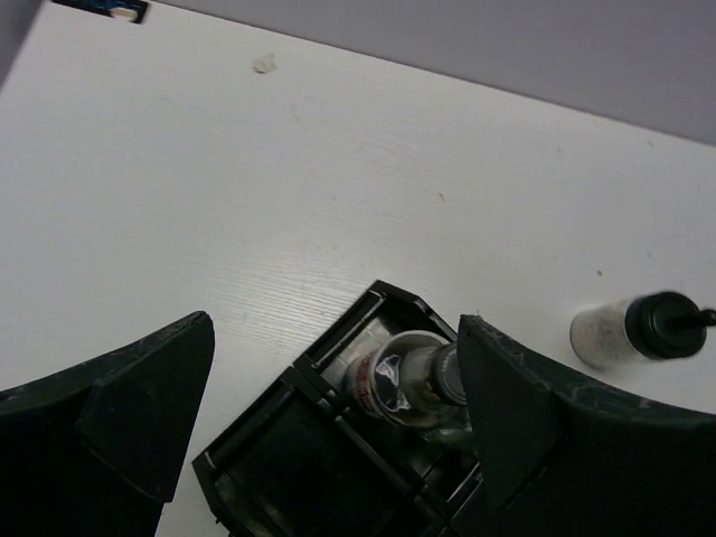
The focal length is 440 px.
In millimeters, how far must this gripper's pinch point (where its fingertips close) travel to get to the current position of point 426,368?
102

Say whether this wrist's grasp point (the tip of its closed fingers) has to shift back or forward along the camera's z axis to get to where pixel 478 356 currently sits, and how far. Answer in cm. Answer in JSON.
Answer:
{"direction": "back", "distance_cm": 2.5}

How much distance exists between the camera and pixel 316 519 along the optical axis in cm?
40.6

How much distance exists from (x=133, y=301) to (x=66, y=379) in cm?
38.7

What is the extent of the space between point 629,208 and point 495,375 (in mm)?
540

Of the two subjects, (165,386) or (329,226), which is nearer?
(165,386)

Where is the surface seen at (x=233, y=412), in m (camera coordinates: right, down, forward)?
(-0.112, 0.135, 0.424)

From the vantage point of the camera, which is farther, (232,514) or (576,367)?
(576,367)

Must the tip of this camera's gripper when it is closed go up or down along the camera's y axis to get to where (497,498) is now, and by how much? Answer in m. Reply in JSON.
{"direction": "down", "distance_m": 0.040}

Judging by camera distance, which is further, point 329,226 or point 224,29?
point 224,29

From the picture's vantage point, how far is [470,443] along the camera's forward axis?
377 mm

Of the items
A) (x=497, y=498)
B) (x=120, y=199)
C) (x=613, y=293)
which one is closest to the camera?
(x=497, y=498)

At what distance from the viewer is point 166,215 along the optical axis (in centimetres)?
46.7

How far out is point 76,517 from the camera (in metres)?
0.078

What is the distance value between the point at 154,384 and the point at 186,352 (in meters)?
0.020

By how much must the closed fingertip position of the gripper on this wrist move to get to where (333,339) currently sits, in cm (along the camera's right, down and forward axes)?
(-0.9, 4.7, 27.0)

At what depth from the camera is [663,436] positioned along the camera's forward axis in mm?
51

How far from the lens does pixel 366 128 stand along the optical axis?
1.717 feet

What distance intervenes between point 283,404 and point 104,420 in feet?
1.049

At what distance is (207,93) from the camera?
51.0cm

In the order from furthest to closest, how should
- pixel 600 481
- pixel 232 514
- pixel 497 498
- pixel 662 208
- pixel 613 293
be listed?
pixel 662 208
pixel 613 293
pixel 232 514
pixel 497 498
pixel 600 481

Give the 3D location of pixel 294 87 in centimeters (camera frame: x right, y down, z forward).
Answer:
(-6.6, -22.2, 52.6)

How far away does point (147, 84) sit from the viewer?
1.652ft

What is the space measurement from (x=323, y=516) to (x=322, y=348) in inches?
6.14

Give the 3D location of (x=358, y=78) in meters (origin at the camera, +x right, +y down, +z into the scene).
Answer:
(0.011, -0.239, 0.540)

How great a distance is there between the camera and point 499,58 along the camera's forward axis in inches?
20.44

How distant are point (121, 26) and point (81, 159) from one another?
7.06 inches
